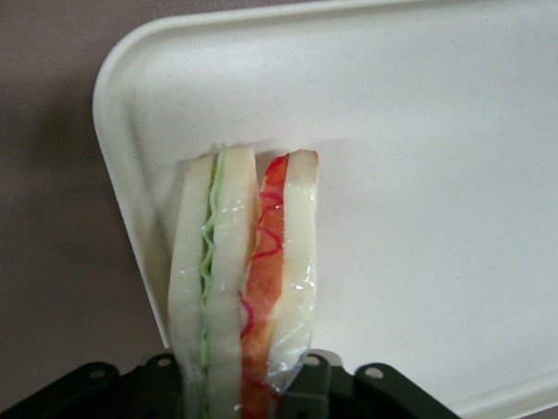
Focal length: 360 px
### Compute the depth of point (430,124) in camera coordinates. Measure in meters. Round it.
0.17 m

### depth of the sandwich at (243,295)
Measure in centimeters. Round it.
10 cm

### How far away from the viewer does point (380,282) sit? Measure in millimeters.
192 mm

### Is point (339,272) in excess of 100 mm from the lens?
Yes

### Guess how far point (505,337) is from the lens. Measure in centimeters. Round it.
23 cm

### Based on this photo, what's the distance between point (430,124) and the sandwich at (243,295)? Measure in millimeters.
122 mm

